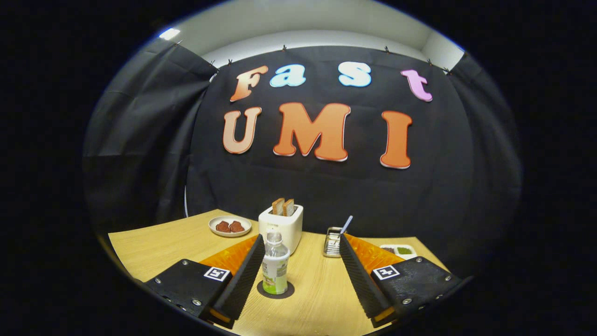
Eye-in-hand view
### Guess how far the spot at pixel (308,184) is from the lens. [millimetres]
648 millimetres from the camera.

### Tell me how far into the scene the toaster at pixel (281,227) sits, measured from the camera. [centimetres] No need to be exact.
That's 39 centimetres.

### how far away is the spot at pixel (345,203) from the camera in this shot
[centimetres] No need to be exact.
Estimated at 60 centimetres.

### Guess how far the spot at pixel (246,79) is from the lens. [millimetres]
807 millimetres, roughly.

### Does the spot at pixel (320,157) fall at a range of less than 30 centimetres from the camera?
Nope

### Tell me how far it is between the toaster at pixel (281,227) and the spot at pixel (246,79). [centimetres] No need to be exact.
It's about 106 centimetres.

